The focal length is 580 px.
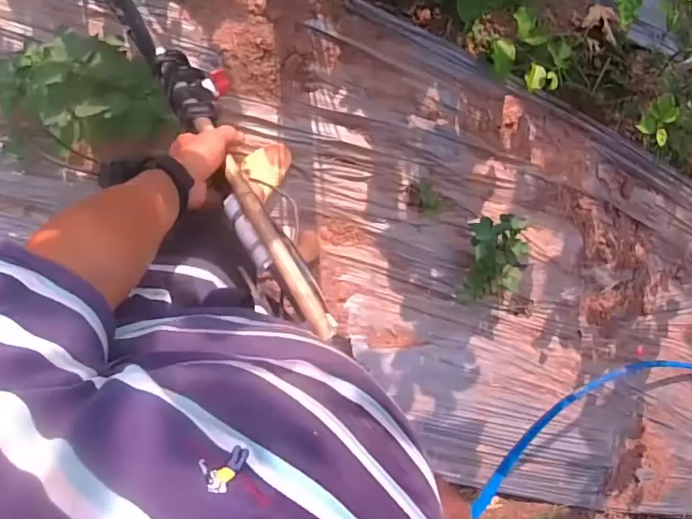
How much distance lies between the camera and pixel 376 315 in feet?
4.490

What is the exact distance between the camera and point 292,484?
233 millimetres

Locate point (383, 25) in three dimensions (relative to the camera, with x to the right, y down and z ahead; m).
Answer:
(0.107, -0.524, 1.263)

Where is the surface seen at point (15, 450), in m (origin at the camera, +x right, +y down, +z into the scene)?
(-0.104, 0.069, 0.165)

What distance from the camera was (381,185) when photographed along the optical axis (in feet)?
4.453

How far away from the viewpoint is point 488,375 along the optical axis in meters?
1.436

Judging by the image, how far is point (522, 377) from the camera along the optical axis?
145.9 cm

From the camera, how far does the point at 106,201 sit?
1.309 feet

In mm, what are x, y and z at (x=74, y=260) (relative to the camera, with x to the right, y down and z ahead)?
(-185, 4, 367)

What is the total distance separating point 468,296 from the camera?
1.368 m

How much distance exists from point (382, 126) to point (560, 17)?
24.18 inches

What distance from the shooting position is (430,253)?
1.385 meters

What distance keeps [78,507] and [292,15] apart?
3.922 feet

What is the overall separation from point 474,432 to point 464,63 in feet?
2.936

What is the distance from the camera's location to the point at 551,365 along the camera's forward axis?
1.474 m
